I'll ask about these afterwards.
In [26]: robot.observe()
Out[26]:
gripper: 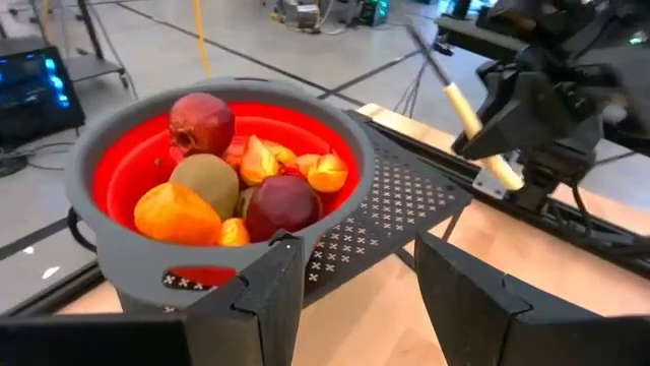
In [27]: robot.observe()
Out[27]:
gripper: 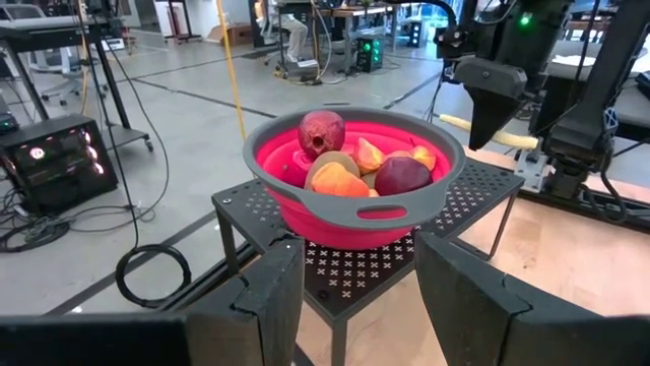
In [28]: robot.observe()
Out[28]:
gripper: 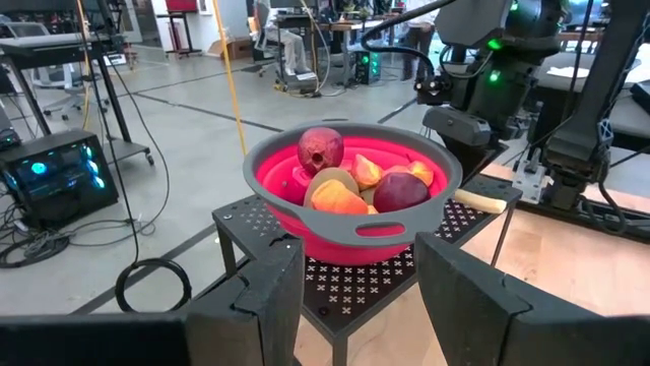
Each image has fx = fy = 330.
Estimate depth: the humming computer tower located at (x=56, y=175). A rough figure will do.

The humming computer tower located at (x=56, y=175) sits about 196 centimeters away.

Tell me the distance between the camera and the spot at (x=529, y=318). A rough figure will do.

About 6 centimeters from the camera.

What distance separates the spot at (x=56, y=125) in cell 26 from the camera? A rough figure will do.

It's roughly 202 centimeters from the lens.

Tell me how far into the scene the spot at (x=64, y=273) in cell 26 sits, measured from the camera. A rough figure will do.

Roughly 128 centimeters.

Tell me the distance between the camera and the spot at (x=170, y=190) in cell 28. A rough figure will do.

I'd say 238 centimeters.

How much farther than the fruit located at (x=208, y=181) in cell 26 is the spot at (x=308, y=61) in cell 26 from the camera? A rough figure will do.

The gap is 316 centimeters.

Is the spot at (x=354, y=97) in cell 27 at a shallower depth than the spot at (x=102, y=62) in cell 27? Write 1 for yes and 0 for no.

0

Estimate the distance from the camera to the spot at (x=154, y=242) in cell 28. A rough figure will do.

About 187 centimeters.

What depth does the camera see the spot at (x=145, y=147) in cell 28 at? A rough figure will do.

The camera is 273 centimeters from the spot at (x=145, y=147) in cell 28.

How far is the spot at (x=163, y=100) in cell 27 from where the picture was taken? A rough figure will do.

Roughly 389 centimeters.

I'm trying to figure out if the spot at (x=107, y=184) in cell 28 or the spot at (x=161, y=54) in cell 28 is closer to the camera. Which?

The spot at (x=107, y=184) in cell 28 sits closer.

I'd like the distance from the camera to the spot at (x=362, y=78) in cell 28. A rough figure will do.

498 centimeters or so.

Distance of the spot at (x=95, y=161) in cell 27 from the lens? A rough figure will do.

About 214 centimeters from the camera.

